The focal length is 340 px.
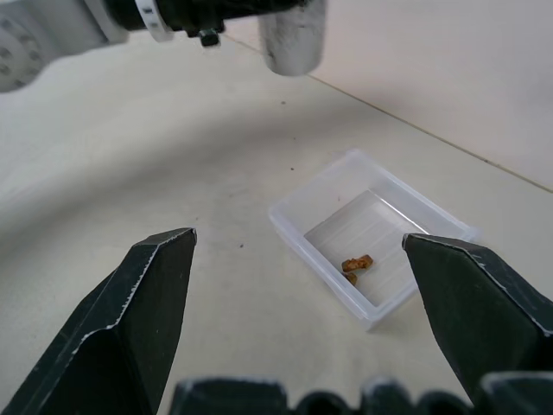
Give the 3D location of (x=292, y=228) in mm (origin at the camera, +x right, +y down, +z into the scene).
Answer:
(17, 16, 261)

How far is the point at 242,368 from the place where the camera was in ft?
0.672

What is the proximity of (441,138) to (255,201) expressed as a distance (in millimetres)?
179

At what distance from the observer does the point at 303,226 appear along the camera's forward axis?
0.868 feet

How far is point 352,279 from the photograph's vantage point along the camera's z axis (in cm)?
23.1

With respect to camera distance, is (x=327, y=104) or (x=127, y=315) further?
(x=327, y=104)

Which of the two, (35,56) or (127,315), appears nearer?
(127,315)

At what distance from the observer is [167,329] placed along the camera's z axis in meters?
0.078

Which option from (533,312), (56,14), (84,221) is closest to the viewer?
(533,312)

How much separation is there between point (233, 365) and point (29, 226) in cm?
22.9

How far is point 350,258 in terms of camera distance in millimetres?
242

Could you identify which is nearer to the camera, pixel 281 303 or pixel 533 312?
pixel 533 312

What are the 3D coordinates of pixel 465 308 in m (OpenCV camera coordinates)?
(0.043, 0.022, 0.075)

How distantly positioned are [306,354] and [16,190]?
0.319m

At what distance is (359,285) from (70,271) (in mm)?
221

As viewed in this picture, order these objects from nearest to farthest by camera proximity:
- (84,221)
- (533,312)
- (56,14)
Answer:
(533,312), (56,14), (84,221)

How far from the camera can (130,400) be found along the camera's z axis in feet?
0.210

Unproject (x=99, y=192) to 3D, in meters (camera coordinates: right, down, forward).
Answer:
(-0.159, -0.014, 0.317)

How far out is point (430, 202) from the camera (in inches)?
9.87

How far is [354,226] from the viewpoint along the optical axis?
260 millimetres

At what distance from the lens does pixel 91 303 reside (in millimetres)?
62

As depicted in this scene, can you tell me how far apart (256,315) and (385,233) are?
0.112 meters

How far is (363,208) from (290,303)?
0.315 feet
